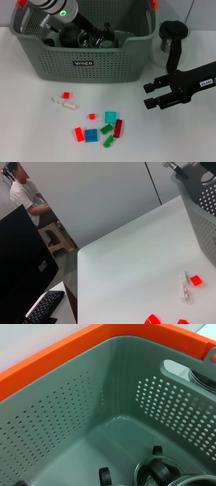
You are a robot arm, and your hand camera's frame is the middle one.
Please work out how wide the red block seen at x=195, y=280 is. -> around 0.017m
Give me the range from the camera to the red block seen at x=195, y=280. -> around 0.411m
